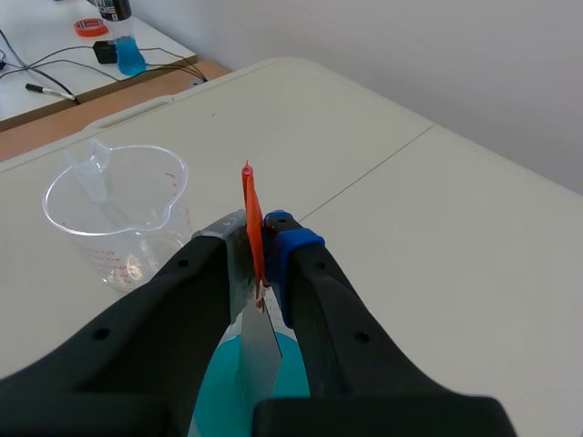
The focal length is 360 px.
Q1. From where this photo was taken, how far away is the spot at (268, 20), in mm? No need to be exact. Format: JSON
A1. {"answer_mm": 769}

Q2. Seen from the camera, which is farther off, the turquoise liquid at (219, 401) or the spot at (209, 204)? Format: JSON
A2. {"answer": "spot at (209, 204)"}

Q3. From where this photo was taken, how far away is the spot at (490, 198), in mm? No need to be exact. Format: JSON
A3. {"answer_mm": 372}

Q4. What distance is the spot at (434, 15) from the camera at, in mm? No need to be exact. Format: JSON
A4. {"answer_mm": 522}

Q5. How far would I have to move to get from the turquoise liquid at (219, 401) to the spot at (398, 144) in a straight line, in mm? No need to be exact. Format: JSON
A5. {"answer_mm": 335}

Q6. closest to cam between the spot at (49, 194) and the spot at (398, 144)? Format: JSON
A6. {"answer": "spot at (49, 194)"}

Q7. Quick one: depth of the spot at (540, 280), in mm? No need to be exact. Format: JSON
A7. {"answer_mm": 308}

